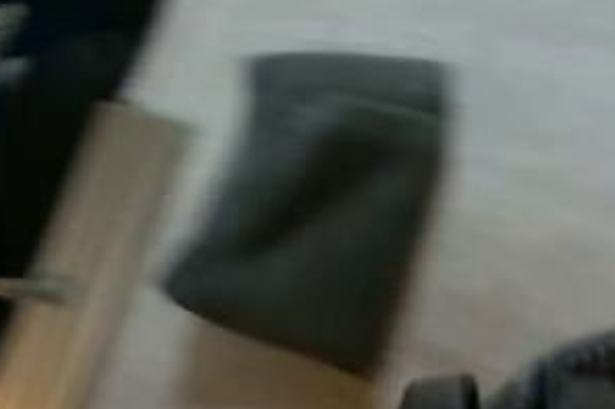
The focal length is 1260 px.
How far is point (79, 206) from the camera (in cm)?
80.0
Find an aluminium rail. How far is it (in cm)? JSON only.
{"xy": [44, 347], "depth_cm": 78.1}
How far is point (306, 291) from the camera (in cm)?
64.1
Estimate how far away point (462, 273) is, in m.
0.610
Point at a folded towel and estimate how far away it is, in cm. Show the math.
Pixel: (321, 202)
Endpoints: (265, 344), (367, 56)
Span in pixels = sqrt((367 - 265)**2 + (344 - 56)**2) = 306 px
Actual span ~ 16.2 cm
Distance = focal length * actual span / span in pixels = 1260 * 16.2 / 306 = 66.7 cm
